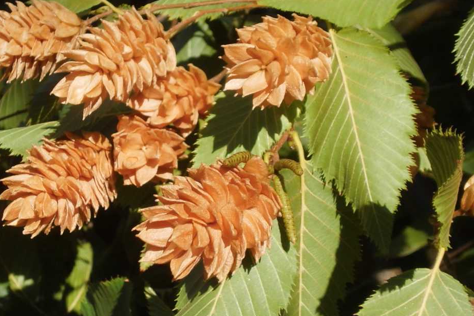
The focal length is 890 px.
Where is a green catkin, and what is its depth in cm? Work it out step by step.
Position in the image: (285, 209)
Opposite edges: (276, 175), (294, 243)
Size in pixels = √((294 - 276)² + (243 - 175)²) = 70 px
Actual size ≈ 1.9 cm
Distance = focal length × actual size / size in pixels = 890 × 1.9 / 70 = 24.2 cm
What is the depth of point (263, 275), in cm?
24.9
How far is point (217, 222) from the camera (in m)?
0.224
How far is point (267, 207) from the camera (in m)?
0.231
